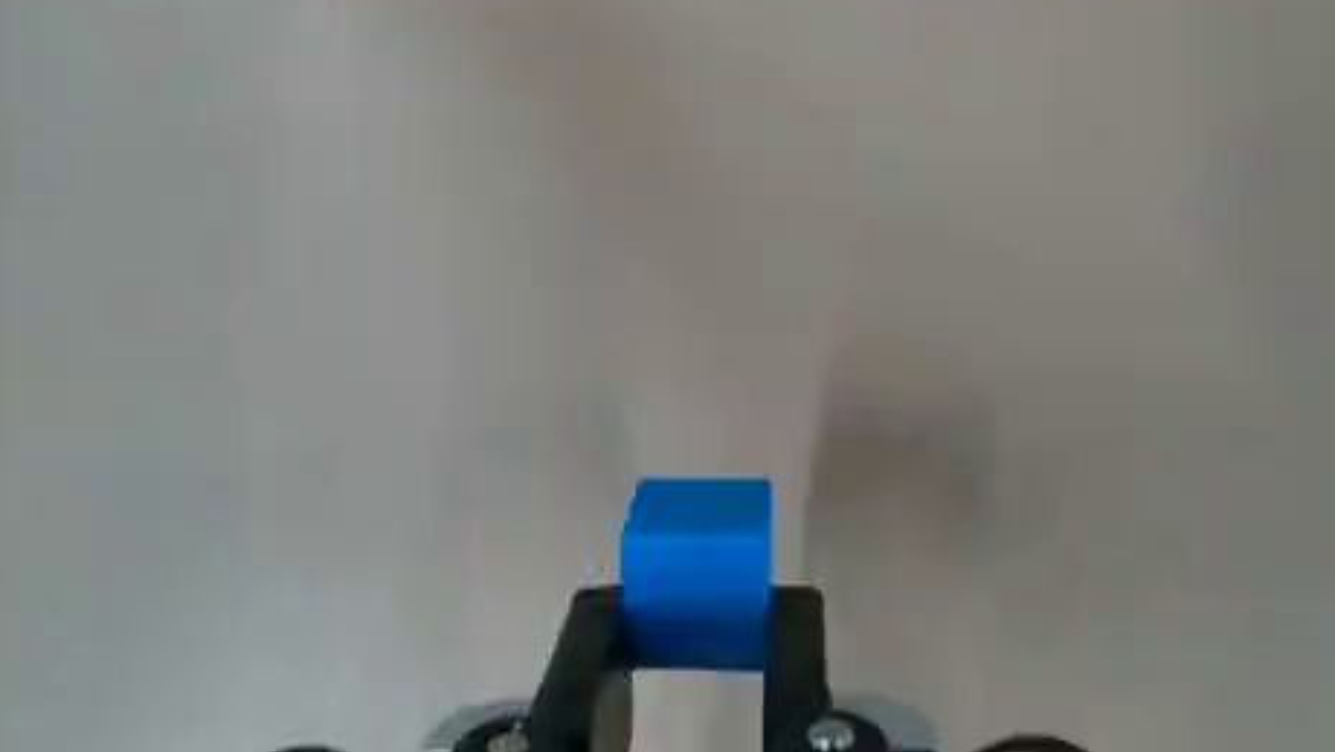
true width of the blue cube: 20 millimeters.
